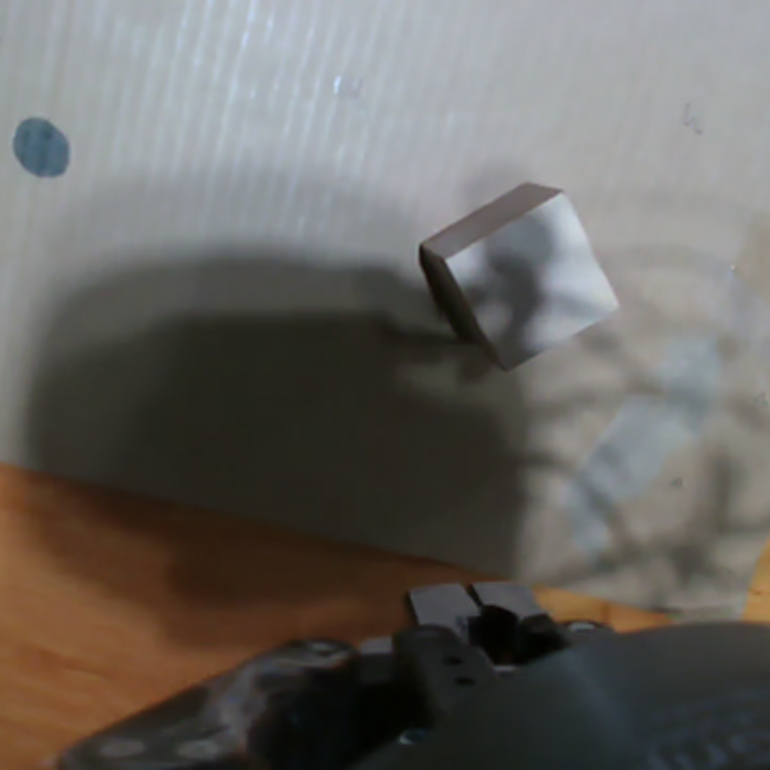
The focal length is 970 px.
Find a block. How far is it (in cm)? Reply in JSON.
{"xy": [518, 287], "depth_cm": 35.4}
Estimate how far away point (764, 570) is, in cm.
45.3
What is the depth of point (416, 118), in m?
0.39
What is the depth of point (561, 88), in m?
0.39
